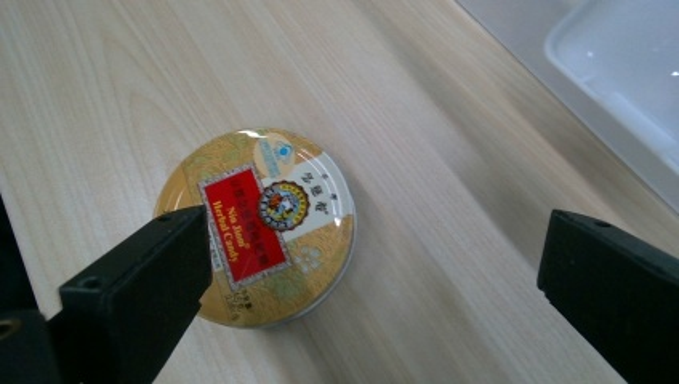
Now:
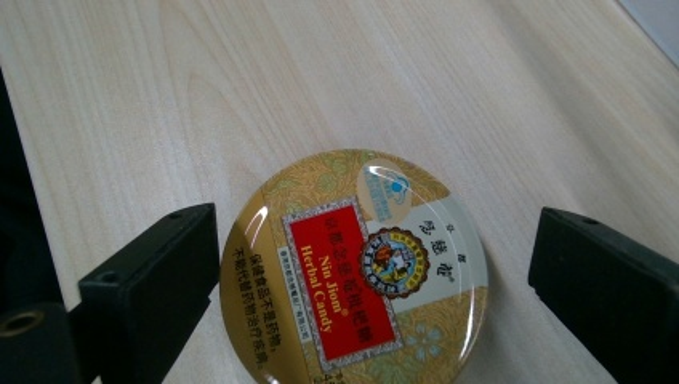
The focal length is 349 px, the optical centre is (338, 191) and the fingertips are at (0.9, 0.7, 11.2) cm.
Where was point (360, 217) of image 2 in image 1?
[257, 176]
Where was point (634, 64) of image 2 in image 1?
[478, 52]
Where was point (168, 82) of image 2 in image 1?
[113, 101]
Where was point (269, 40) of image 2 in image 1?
[195, 61]
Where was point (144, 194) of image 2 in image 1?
[96, 189]
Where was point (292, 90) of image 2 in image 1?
[214, 97]
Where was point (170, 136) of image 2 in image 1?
[116, 142]
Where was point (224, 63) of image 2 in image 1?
[159, 82]
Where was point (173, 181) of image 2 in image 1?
[120, 177]
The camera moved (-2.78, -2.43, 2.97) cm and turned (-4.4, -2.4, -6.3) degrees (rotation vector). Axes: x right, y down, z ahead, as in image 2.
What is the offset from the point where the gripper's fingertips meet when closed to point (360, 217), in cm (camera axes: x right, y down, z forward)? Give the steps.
In image 1: (257, 176)
Lens distortion: small
Corrected for the turn = (257, 176) rotated by (4.4, 2.4, 6.3) degrees = (275, 141)
Shift in x = 275 − 360 = -85 px
Pixels from centre = 275 − 338 = -63 px
Depth = (focal length × move right − pixels from centre × move ahead) / shift = (349 × (-2.78) − (-63) × 2.97) / (-85) = (-970.22 − (-187.11)) / (-85) = -783.11 / (-85) = 9.2 cm
Right of the camera = (x − centre x) × depth / focal length = (360 − 338) × 9.2 / 349 = 0.6 cm
Down from the camera = (y − centre y) × depth / focal length = (217 − 191) × 9.2 / 349 = 0.7 cm
Offset = (right, down, depth) − fingertips = (0.6, 0.7, 9.2) − (0.9, 0.7, 11.2) = (-0.3, 0.0, -2.0) cm
Between the fingers? yes
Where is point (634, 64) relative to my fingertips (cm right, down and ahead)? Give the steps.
In image 1: (478, 52)
Lens distortion: small
Corrected for the turn = (478, 52) rotated by (4.4, 2.4, 6.3) degrees = (517, 35)
Shift in x = 517 − 634 = -117 px
Pixels from centre = 517 − 338 = 179 px
Depth = (focal length × move right − pixels from centre × move ahead) / shift = (349 × (-2.78) − 179 × 2.97) / (-117) = (-970.22 − 531.63) / (-117) = -1501.85 / (-117) = 12.8 cm
Right of the camera = (x − centre x) × depth / focal length = (634 − 338) × 12.8 / 349 = 10.9 cm
Down from the camera = (y − centre y) × depth / focal length = (64 − 191) × 12.8 / 349 = -4.7 cm
Offset = (right, down, depth) − fingertips = (10.9, -4.7, 12.8) − (0.9, 0.7, 11.2) = (10.0, -5.4, 1.6) cm
Between the fingers? no
